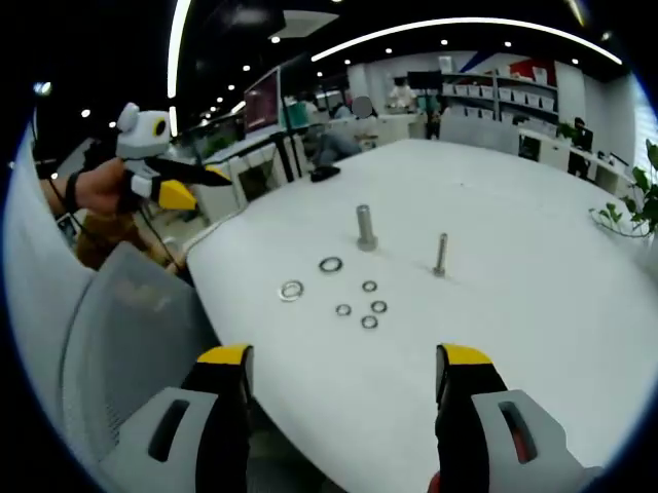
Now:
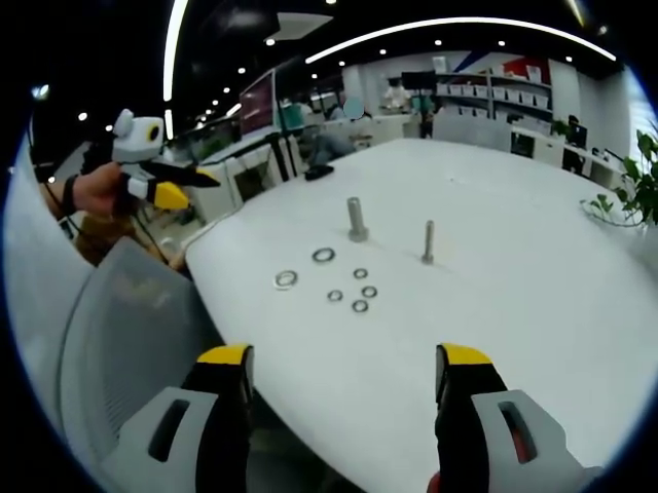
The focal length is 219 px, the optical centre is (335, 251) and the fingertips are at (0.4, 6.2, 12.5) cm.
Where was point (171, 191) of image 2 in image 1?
[176, 190]
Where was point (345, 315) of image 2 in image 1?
[353, 331]
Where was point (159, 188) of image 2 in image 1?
[164, 186]
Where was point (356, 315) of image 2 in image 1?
[364, 331]
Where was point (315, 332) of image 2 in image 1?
[321, 347]
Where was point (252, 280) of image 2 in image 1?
[256, 288]
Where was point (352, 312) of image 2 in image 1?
[360, 328]
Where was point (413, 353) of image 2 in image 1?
[421, 366]
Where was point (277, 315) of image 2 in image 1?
[282, 327]
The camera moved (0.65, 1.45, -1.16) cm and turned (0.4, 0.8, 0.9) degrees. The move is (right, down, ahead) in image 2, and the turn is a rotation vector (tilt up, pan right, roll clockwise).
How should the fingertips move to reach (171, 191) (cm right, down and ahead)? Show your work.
In image 1: (176, 190)
Lens distortion: too large to triangulate
Depth by eye: about 18.6 cm
Right of the camera: about -18.3 cm
Down from the camera: about -6.6 cm
From the fingertips = (right, down, depth) - fingertips = (-18.3, -6.6, 18.6) - (0.4, 6.2, 12.5) = (-18.7, -12.8, 6.1) cm
Would the fingertips close on that exact spot? no
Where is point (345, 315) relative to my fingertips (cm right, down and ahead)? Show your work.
In image 1: (353, 331)
Lens distortion: too large to triangulate
Depth by eye: about 23.1 cm
Right of the camera: about 1.1 cm
Down from the camera: about 7.1 cm
From the fingertips = (right, down, depth) - fingertips = (1.1, 7.1, 23.1) - (0.4, 6.2, 12.5) = (0.7, 0.9, 10.6) cm
Would the fingertips close on that exact spot? no
